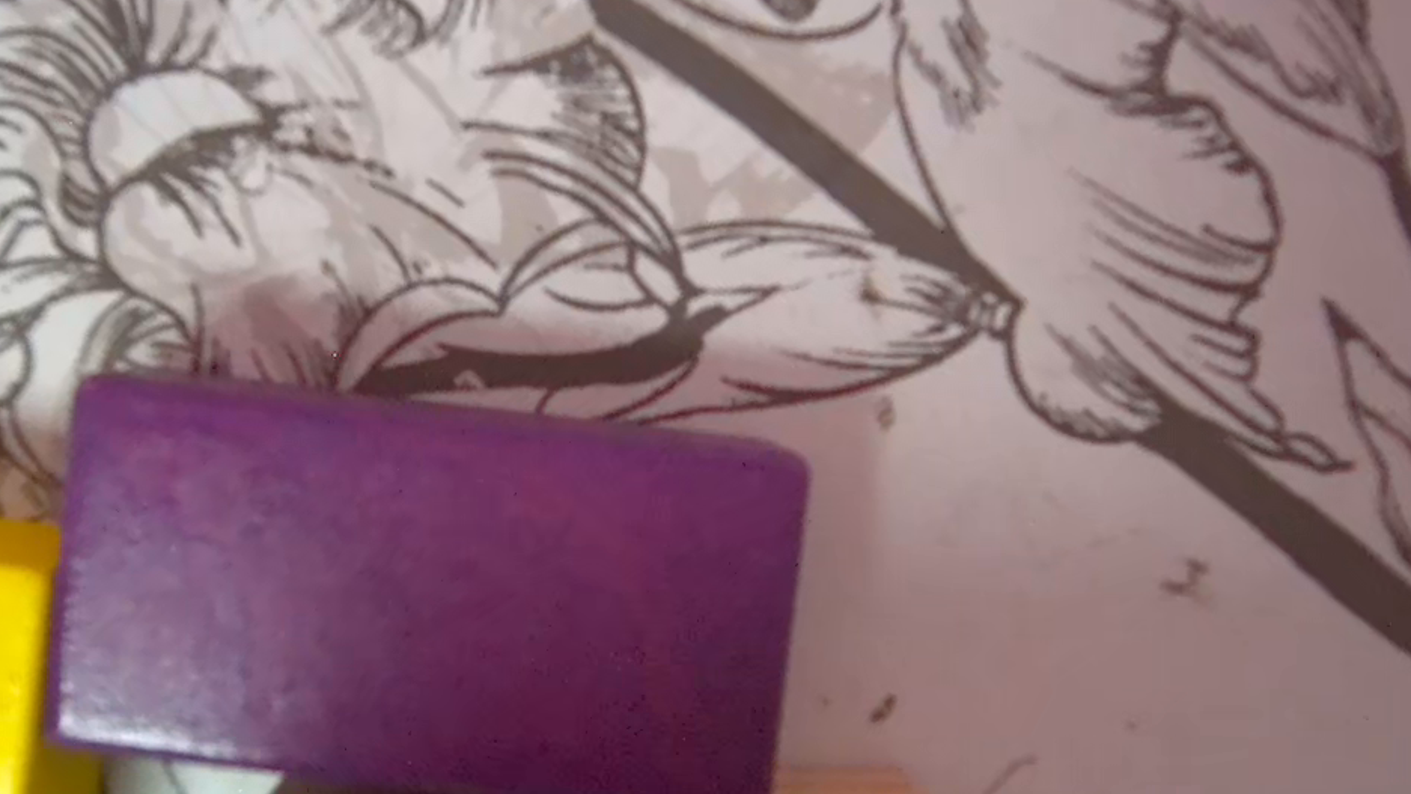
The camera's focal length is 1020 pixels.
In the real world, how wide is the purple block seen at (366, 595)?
roughly 2.9 cm
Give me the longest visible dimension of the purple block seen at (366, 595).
I'd say 5.9 cm.
